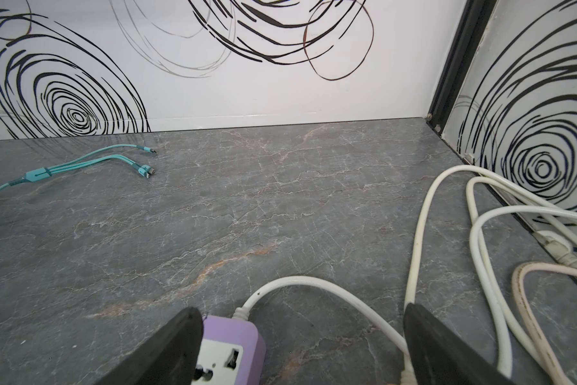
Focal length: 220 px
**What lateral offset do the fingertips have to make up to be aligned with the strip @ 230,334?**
4.9 cm to the left

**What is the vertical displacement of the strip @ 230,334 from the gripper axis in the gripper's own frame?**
6.5 cm down

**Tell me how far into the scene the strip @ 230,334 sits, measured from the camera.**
15.2 cm

